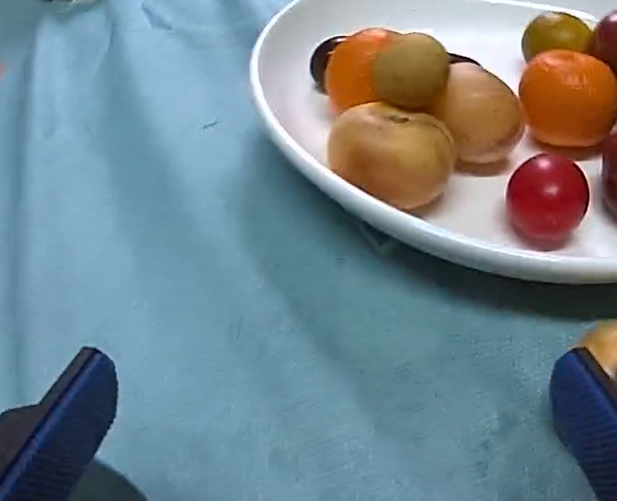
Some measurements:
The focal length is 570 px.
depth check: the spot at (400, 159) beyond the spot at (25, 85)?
No.

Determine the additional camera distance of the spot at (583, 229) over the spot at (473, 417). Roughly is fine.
About 37 millimetres.

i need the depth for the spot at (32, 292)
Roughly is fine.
About 197 millimetres.

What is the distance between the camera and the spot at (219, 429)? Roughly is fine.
About 162 millimetres.

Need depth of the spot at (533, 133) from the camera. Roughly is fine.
About 225 millimetres.

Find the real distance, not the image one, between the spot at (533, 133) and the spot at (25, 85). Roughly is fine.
About 283 millimetres.

